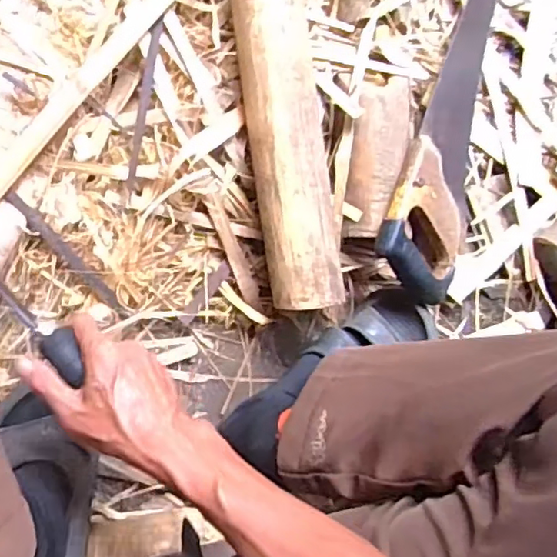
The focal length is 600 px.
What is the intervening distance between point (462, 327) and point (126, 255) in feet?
1.290

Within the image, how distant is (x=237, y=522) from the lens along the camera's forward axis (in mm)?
382

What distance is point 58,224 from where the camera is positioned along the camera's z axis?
584mm

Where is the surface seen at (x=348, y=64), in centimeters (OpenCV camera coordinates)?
(7.6, -23.3, 63.7)

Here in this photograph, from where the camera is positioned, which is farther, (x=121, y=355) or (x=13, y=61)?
(x=13, y=61)

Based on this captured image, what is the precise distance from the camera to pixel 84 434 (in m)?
0.424

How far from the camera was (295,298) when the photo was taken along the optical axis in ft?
1.921

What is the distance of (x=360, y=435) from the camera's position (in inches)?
19.06

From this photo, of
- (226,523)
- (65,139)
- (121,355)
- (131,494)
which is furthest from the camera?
(131,494)

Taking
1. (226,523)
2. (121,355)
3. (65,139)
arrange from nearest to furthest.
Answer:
(226,523), (121,355), (65,139)

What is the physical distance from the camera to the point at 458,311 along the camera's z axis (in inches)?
27.98

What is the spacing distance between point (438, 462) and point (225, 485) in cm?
14.7

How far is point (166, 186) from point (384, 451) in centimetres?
31.6

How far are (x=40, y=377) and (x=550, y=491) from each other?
348mm

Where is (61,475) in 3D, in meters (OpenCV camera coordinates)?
(-0.190, 0.171, 0.527)

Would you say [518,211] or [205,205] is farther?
[518,211]

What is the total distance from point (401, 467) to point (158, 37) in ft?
1.437

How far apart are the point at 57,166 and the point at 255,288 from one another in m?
0.240

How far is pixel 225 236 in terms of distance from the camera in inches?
24.68

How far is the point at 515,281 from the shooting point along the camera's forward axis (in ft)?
2.348

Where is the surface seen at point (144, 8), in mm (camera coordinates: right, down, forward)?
(-129, -261, 553)

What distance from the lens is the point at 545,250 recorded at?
0.697m

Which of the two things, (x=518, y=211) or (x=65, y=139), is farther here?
(x=518, y=211)
